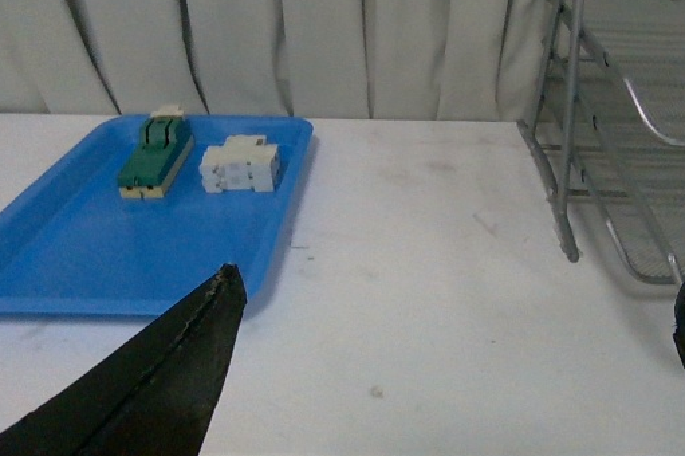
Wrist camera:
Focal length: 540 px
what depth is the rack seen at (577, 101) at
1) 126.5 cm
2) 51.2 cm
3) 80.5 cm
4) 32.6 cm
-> 2) 51.2 cm
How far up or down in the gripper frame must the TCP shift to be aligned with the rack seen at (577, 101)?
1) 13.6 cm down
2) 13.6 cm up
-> 1) 13.6 cm down
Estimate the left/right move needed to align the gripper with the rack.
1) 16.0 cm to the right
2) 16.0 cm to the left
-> 1) 16.0 cm to the right
